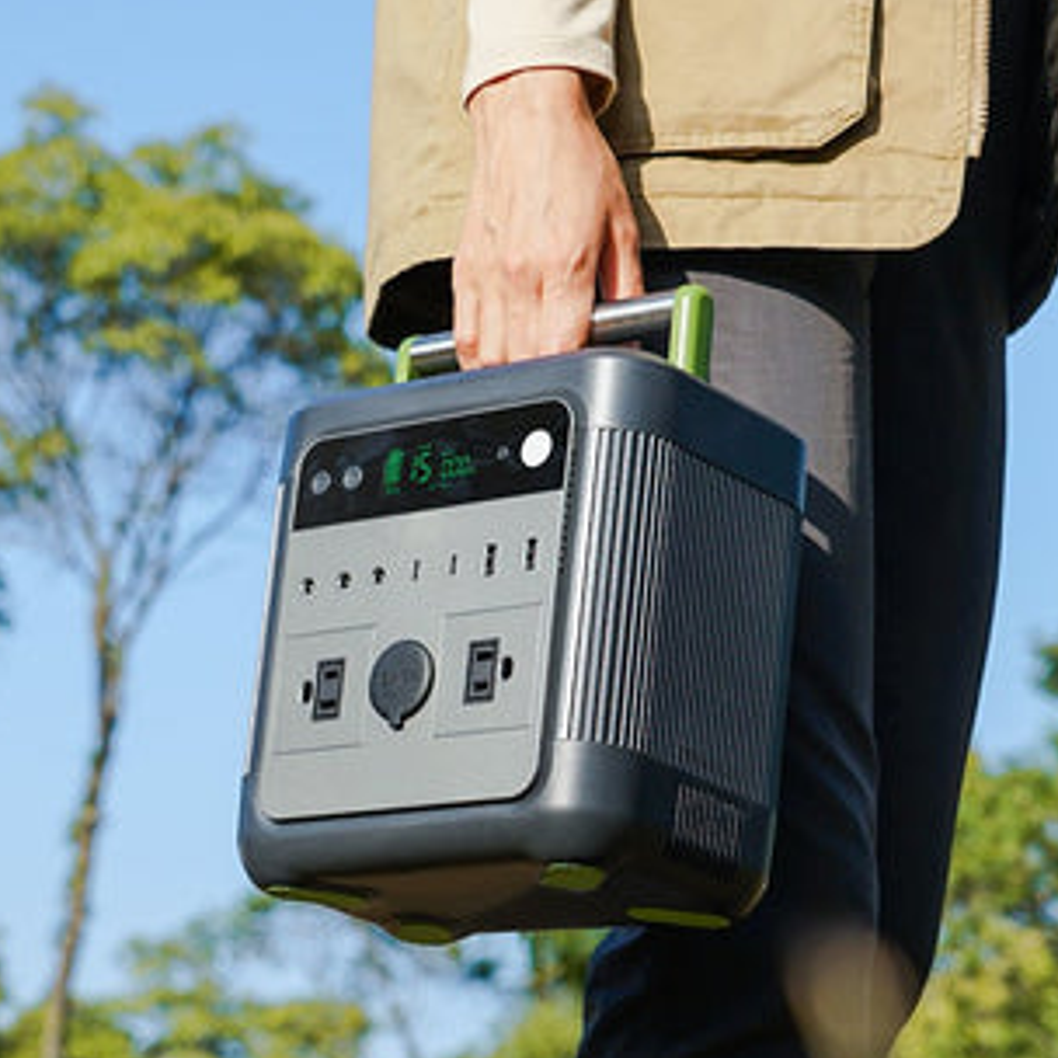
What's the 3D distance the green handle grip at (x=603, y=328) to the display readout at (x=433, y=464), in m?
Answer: 0.120 metres.
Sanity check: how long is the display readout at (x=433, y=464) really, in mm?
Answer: 126 millimetres.
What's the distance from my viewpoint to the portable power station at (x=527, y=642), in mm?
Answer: 1682 millimetres.
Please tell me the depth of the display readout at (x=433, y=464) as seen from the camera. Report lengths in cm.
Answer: 176.2 centimetres.
